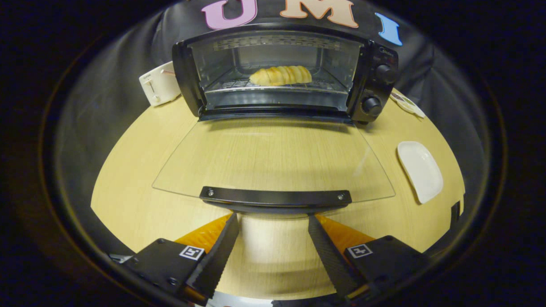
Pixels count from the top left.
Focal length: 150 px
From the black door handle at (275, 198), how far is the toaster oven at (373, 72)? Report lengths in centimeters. approx. 23.9 cm
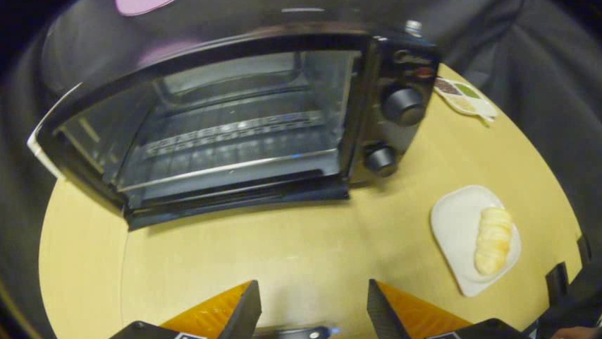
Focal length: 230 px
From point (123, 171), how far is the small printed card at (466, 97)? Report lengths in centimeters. approx. 65.6 cm
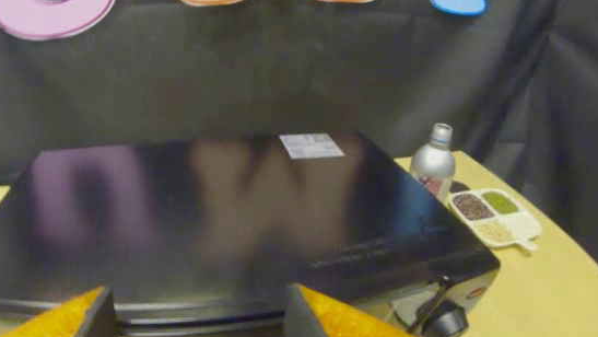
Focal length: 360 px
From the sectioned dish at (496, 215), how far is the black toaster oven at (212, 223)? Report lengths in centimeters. approx. 52.8 cm
